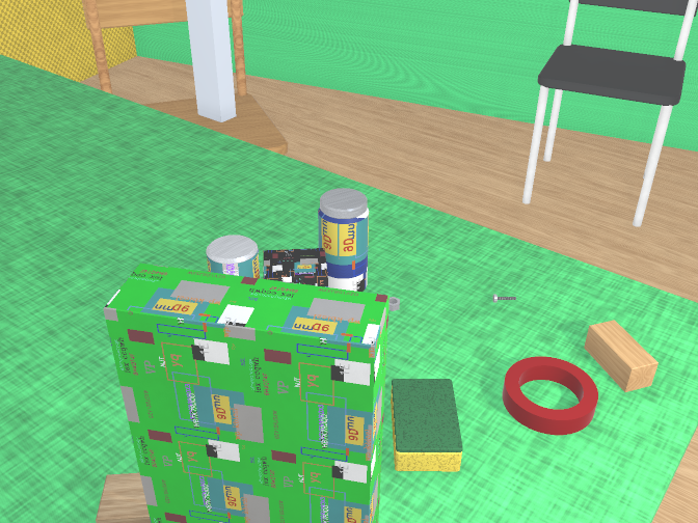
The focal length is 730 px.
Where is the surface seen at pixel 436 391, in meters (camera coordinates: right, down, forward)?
(0.102, 0.151, 0.845)

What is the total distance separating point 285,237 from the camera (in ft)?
3.93

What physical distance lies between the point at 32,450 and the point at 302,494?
403mm

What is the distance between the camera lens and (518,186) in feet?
8.86

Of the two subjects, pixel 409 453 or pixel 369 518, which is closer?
pixel 369 518

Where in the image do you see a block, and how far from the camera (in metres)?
(620, 356), 0.895 metres

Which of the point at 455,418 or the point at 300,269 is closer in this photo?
the point at 455,418

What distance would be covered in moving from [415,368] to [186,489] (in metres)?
0.41

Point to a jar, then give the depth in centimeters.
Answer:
(345,238), 99.4 centimeters

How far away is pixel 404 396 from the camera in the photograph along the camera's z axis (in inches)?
32.98

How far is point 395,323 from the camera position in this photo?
101.0 centimetres

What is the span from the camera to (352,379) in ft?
1.61

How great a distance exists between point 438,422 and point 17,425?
0.48 meters

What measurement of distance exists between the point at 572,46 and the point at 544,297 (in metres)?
1.84

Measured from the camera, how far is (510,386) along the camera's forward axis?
0.87 metres

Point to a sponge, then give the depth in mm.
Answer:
[425, 425], 800 mm

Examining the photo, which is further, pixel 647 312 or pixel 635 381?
pixel 647 312

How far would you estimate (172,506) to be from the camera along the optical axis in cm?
61.1

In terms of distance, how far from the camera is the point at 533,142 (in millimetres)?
2463

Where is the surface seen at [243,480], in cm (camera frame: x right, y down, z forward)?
(-8.2, 17.2, 57.3)
